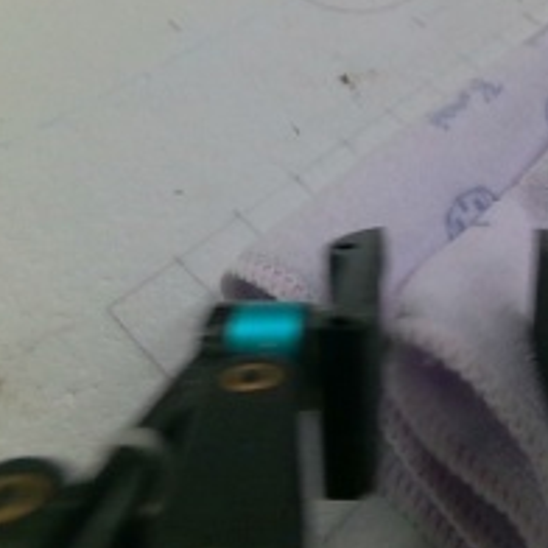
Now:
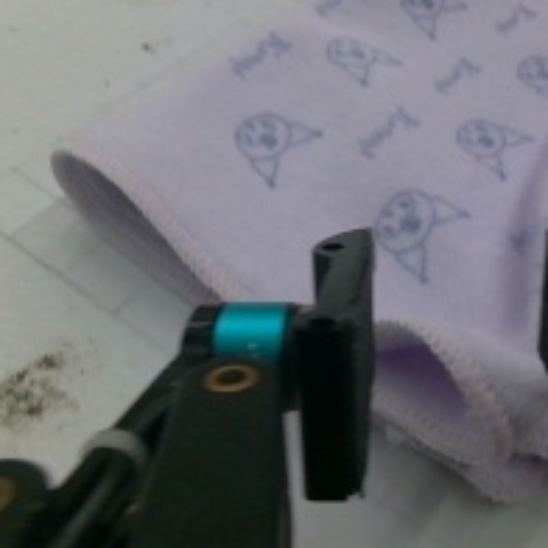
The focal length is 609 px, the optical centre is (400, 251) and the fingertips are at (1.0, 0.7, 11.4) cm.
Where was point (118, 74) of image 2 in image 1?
[310, 117]
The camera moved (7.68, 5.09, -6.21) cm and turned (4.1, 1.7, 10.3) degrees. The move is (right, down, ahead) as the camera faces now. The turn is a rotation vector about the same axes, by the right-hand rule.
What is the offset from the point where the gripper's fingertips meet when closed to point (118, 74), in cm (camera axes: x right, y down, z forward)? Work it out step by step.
In image 1: (310, 117)
Lens distortion: small
With the camera's turn undone = (310, 117) rotated by (-4.1, -1.7, -10.3) degrees = (274, 181)
Disparity in x = 274 - 118 = 156 px
Pixels from centre = 274 - 400 = -126 px
Depth = (focal length × move right - pixels from centre × move ahead) / disparity = (609 × 7.68 - (-126) × (-6.21)) / 156 = (4677.12 - 782.46) / 156 = 3894.66 / 156 = 25.0 cm
Right of the camera = (x - centre x) × depth / focal length = (118 - 400) × 25.0 / 609 = -11.6 cm
Down from the camera = (y - centre y) × depth / focal length = (74 - 251) × 25.0 / 609 = -7.3 cm
From the fingertips = (right, down, depth) - fingertips = (-11.6, -7.3, 25.0) - (1.0, 0.7, 11.4) = (-12.6, -8.0, 13.6) cm
Is that point where the fingertips would close? no
